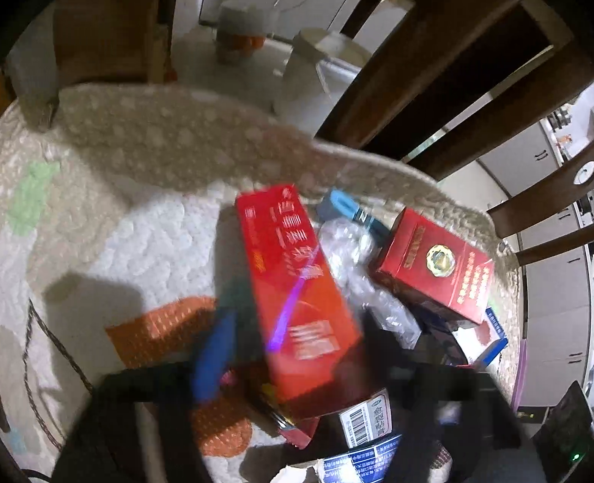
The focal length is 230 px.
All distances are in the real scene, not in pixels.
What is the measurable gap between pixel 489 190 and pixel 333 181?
2017 millimetres

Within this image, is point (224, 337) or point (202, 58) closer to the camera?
point (224, 337)

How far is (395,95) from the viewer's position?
98 millimetres

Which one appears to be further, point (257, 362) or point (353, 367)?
point (257, 362)

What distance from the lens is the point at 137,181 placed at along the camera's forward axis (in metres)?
0.144

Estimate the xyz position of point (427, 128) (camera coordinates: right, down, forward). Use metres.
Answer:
(0.103, -0.090, 0.149)

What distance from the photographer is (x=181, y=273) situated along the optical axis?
13.9 centimetres

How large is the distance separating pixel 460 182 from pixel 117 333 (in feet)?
5.265

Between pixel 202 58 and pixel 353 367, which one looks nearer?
pixel 353 367

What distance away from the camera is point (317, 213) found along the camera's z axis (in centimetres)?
18.3

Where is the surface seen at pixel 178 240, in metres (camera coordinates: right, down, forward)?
(-0.081, -0.001, 0.146)

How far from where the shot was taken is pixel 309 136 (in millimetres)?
131

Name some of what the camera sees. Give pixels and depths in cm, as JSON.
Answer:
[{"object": "long red box", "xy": [295, 293], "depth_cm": 10.6}, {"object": "quilted chair cushion", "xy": [155, 232], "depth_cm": 14.1}]

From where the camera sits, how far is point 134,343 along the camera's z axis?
11.0 centimetres

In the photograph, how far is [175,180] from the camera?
6.06 inches

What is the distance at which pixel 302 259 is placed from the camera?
0.118 metres

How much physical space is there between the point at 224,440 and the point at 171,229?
0.150 m

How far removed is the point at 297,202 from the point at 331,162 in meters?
0.035
